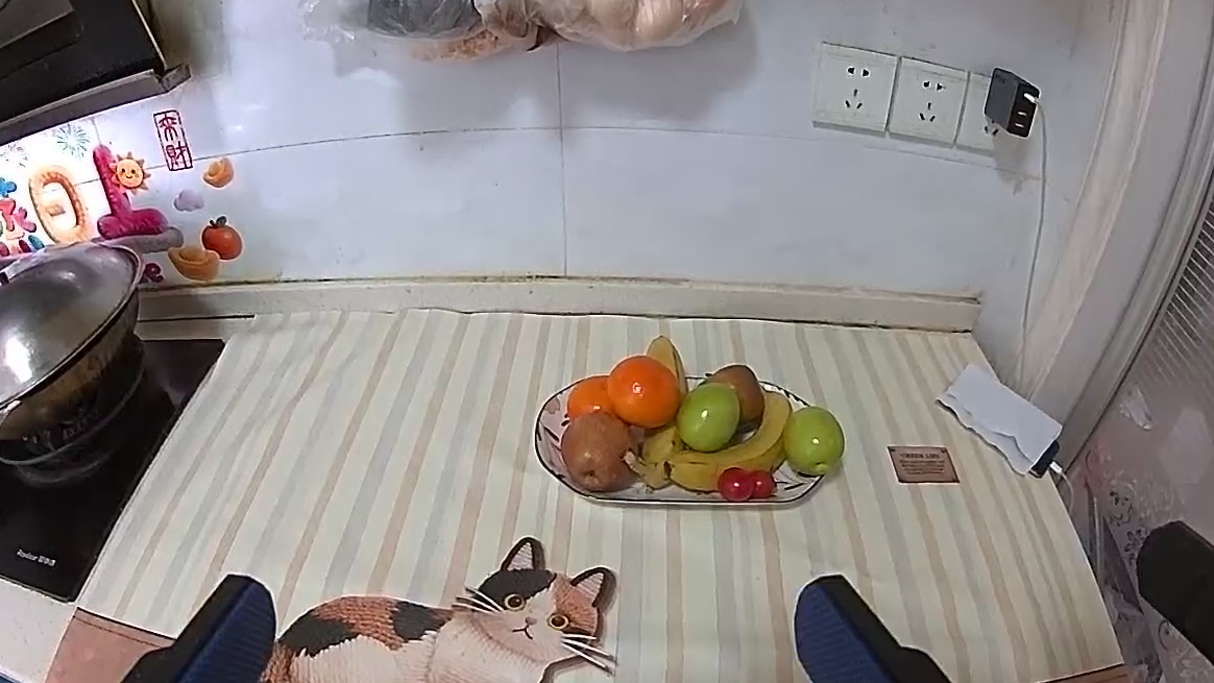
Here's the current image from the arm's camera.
Q: So that the arms' paths don't cross, which object should the right-hand arm in the image handle, the big orange seen at 645,397 or the steel lid?
A: the big orange
Q: Poking the steel lid so it moves away from the image's vertical centre line: left or right side?
A: right
Q: A puck slides from the oval plate seen at 790,487 horizontally toward the left border of the image. Will it go over the image's central vertical line?
A: yes
